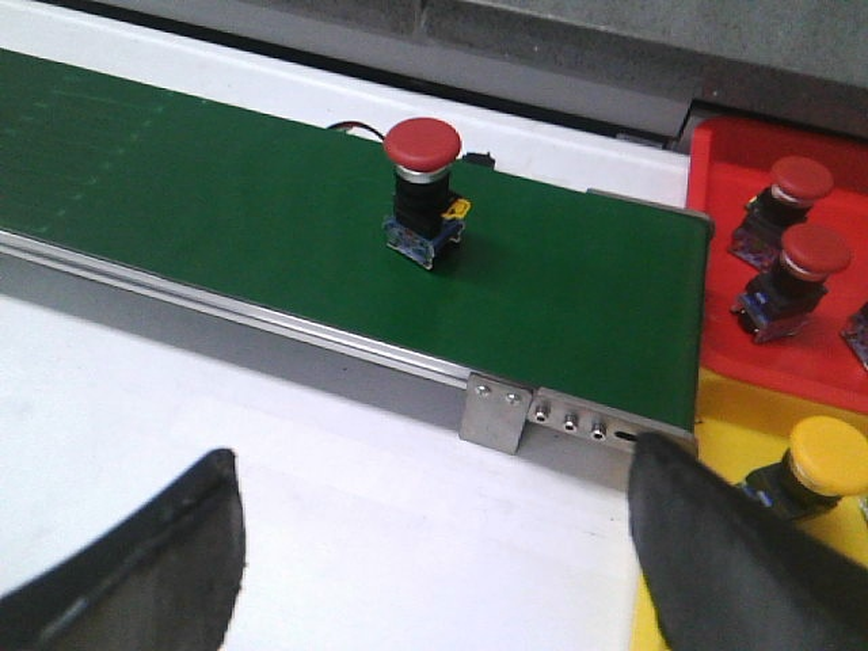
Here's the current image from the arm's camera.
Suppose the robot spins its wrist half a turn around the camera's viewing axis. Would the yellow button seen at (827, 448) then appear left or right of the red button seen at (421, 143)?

left

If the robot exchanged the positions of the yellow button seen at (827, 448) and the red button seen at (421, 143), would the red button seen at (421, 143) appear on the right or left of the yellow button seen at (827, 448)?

right

